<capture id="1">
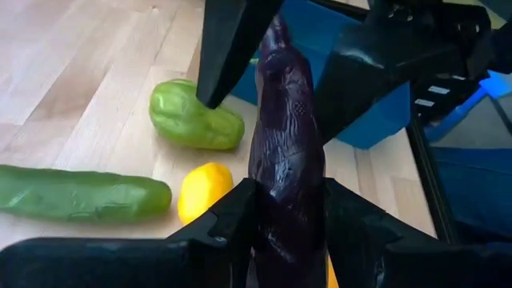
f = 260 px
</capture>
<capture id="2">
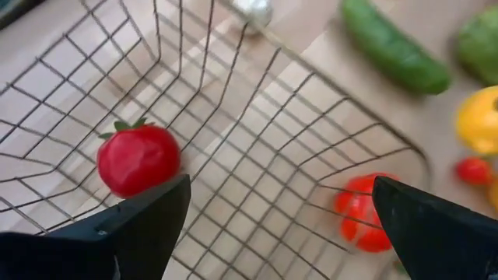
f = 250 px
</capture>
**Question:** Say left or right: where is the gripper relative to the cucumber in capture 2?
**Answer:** left

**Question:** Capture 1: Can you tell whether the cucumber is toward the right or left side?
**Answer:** left

